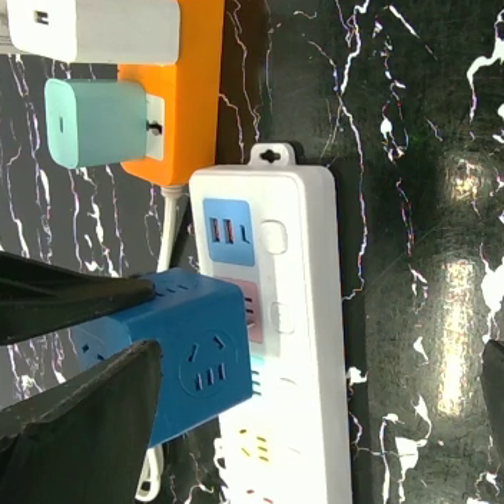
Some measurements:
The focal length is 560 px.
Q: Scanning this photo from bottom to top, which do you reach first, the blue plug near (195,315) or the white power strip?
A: the blue plug
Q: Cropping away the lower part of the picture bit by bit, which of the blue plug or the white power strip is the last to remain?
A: the white power strip
